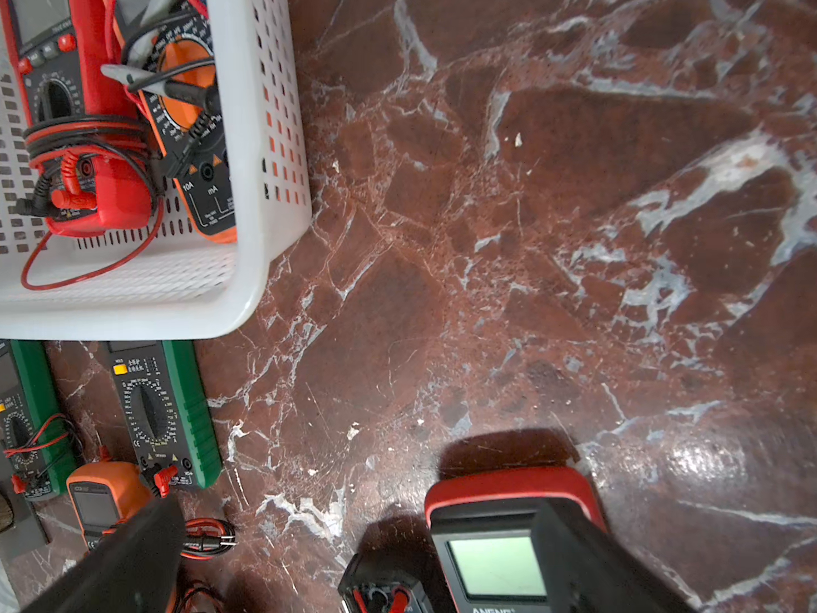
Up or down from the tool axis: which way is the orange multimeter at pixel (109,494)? down
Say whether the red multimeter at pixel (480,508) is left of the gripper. no
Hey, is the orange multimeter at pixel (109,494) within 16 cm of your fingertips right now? no
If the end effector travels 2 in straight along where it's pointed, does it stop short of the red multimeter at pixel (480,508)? yes
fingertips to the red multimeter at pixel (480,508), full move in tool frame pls 6.6 cm to the right, 9.4 cm down, 7.1 cm forward
